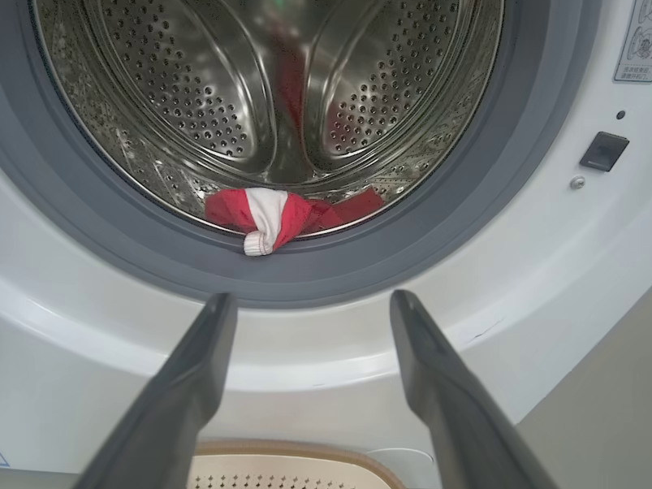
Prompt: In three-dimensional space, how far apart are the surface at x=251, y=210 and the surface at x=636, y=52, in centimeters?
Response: Somewhere around 25.8 cm.

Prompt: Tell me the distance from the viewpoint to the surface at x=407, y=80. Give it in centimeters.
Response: That's 55.3 cm.

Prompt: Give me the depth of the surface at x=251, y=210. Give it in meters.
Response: It's roughly 0.313 m from the lens.

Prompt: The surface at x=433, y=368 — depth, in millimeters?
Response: It's 78 mm away.

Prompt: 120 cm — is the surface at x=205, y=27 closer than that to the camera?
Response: Yes.

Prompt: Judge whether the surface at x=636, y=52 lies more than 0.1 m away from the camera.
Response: Yes.

